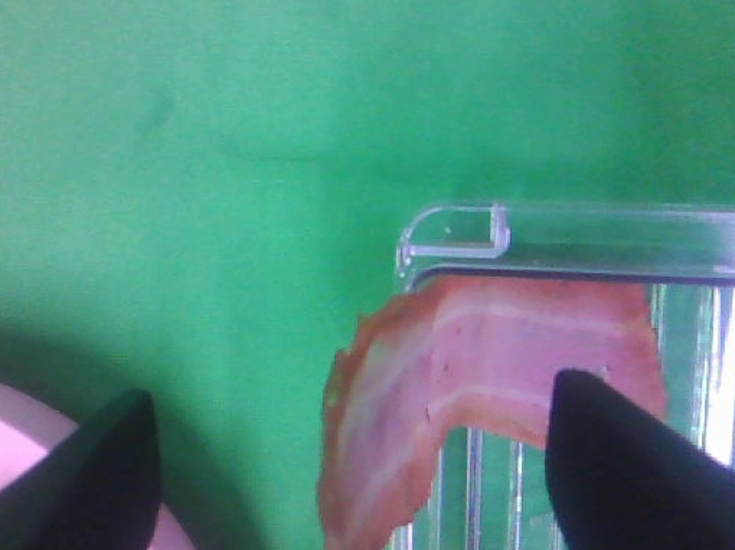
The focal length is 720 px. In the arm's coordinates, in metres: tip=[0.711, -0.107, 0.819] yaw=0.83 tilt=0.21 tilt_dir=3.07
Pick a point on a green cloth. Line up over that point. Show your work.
Green cloth: at (163, 143)
Going straight down, the gripper lands at: (339, 433)
Offset right in the picture ~ -0.059 m
Offset up in the picture ~ 0.041 m
Picture right, in the arm's axes = (cos(yaw), sin(yaw)) = (cos(0.83), sin(0.83)) = (0.675, 0.738)
Picture up, in the arm's axes = (-sin(yaw), cos(yaw)) = (-0.738, 0.675)
Move = offset right * picture right + offset up * picture up = -0.059 * (0.675, 0.738) + 0.041 * (-0.738, 0.675) = (-0.070, -0.016) m
New position = tip + move = (0.711, -0.107) + (-0.070, -0.016) = (0.641, -0.123) m
Length of the move = sqrt((-0.070)**2 + (-0.016)**2) = 0.072 m
Already lined up (within 0.02 m)? 0.072 >= 0.02, so no
